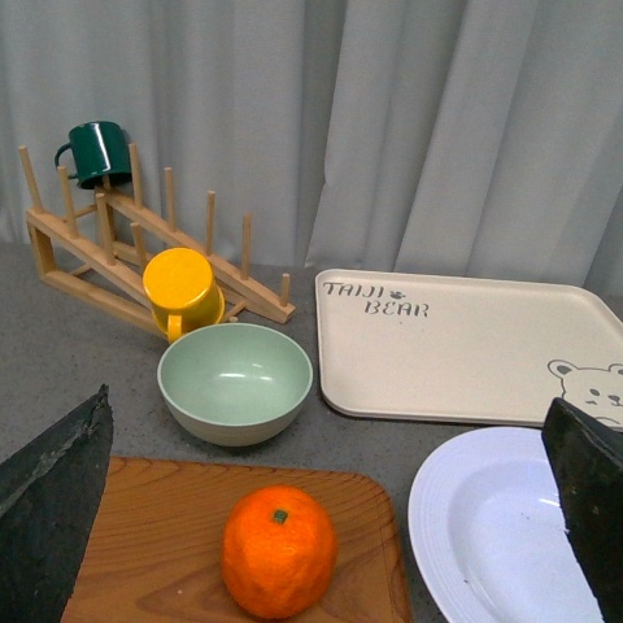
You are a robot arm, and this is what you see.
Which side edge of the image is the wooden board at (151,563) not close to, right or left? Right
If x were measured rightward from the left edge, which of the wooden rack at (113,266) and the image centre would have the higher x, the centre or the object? The centre
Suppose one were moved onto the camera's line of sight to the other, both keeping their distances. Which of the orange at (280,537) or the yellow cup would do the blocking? The orange
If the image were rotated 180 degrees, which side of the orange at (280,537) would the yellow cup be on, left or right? Right
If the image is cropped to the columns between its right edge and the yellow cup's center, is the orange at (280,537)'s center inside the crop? Yes
